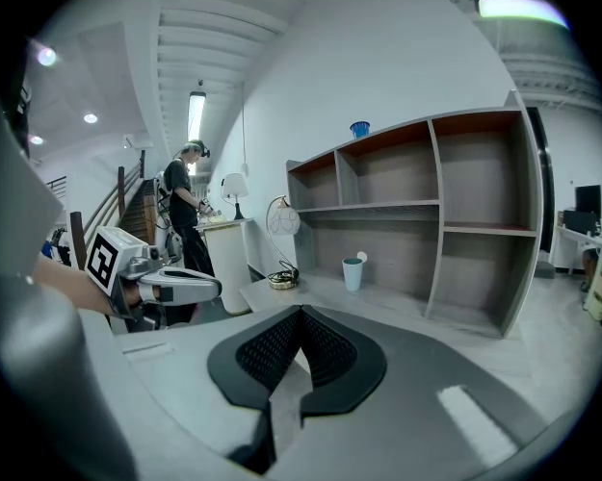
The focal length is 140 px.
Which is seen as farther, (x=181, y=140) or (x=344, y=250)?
(x=181, y=140)

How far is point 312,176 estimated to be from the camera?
0.738 m

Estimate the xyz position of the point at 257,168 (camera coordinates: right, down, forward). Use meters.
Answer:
(-0.409, -0.673, 1.259)

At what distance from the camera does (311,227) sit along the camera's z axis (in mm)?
815

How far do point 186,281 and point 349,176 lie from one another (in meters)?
0.566

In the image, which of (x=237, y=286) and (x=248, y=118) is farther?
(x=248, y=118)

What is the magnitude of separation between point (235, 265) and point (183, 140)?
297.9 centimetres

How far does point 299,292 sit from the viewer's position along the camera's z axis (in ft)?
1.964

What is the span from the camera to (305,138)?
28.56 inches

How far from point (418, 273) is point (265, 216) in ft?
3.952

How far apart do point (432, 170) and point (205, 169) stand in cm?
455.0

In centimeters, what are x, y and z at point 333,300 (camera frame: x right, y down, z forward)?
(12.2, 22.7, 51.9)

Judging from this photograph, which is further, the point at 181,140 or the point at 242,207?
the point at 181,140

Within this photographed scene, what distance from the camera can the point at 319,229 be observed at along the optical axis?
787 millimetres

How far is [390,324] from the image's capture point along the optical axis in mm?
352

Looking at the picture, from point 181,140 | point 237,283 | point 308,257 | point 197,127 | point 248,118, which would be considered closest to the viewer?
point 308,257

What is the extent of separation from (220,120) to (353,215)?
9.198ft

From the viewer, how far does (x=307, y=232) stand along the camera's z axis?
80.5cm

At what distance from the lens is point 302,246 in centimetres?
79.6

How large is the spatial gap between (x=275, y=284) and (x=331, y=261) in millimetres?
315

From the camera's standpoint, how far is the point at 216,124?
1930mm

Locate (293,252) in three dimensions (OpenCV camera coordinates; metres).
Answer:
(-0.056, 0.088, 1.056)

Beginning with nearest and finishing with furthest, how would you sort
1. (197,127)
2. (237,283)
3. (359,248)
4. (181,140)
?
1. (359,248)
2. (237,283)
3. (197,127)
4. (181,140)
